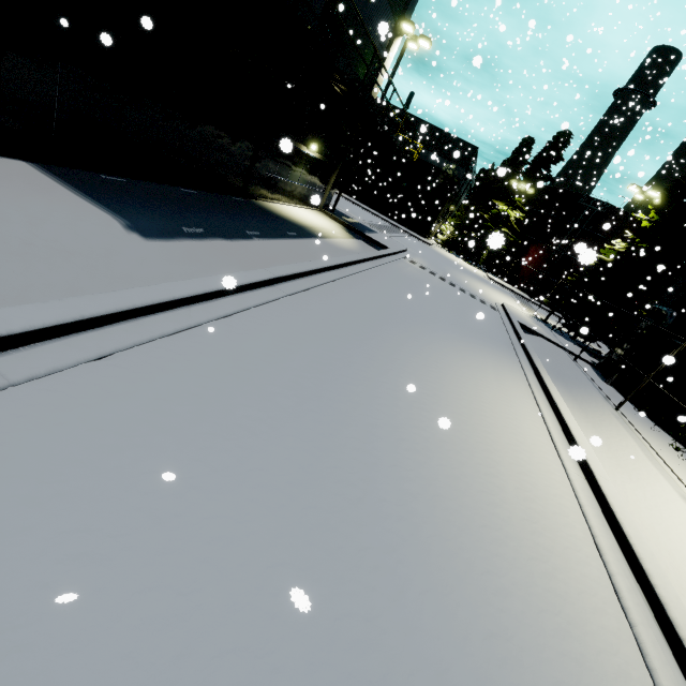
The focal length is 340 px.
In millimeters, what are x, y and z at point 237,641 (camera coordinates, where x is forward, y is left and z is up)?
(2230, 687, -1941)

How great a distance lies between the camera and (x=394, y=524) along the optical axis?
3.61 m

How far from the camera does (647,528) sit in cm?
641

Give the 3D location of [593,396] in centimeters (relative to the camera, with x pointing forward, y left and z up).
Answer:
(1283, -936, -198)

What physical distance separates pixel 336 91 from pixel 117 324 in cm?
1483

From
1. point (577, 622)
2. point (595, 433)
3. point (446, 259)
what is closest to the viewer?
point (577, 622)

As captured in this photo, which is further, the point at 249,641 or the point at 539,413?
the point at 539,413

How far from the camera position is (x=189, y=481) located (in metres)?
2.98

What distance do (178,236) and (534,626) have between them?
28.3 ft

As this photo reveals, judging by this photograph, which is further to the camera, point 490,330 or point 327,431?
point 490,330

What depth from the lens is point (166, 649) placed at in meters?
2.06

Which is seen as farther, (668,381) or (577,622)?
(668,381)

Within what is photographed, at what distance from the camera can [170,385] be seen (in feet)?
12.5

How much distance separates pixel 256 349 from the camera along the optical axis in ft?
17.1

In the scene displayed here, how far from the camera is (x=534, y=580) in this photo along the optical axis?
3.86 meters

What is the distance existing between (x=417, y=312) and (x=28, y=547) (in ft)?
34.9

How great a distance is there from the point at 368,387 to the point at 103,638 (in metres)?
4.31

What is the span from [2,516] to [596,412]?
46.8ft

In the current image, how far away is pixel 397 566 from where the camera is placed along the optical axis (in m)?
3.22

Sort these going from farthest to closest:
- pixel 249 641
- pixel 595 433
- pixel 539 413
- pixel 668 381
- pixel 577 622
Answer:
1. pixel 668 381
2. pixel 595 433
3. pixel 539 413
4. pixel 577 622
5. pixel 249 641

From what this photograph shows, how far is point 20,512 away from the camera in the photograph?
2287 millimetres

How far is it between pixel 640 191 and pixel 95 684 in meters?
31.1

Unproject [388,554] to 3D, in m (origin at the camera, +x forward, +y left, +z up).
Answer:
(3.28, -0.44, -2.02)
